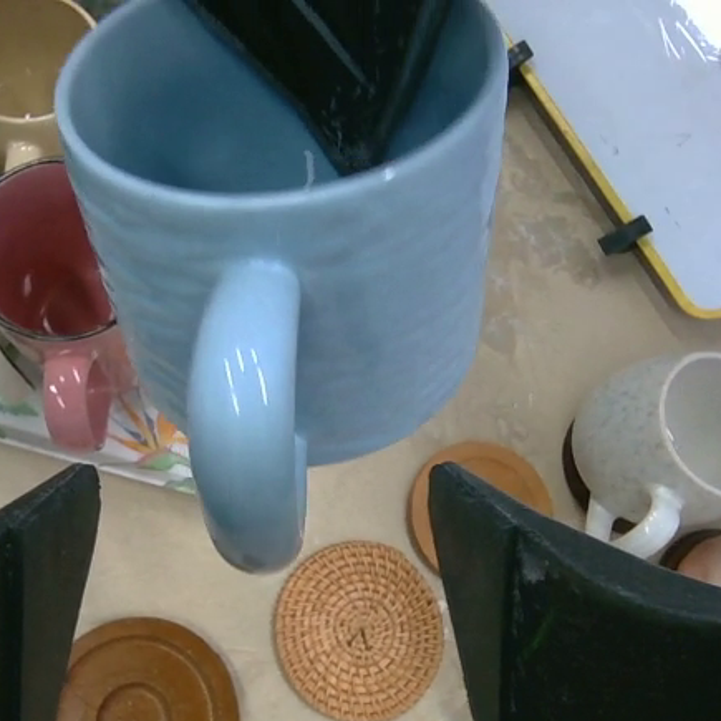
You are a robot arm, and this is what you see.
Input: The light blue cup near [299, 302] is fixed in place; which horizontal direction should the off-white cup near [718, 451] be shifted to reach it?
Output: left
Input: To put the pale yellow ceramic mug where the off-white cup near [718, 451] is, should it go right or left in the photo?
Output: right
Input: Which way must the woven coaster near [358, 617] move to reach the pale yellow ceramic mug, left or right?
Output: left
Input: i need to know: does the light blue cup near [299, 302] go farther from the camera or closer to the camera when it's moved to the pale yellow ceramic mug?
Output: farther
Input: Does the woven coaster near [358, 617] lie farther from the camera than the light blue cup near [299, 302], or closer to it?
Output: farther
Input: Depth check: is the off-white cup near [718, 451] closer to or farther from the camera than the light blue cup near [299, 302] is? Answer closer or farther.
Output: farther
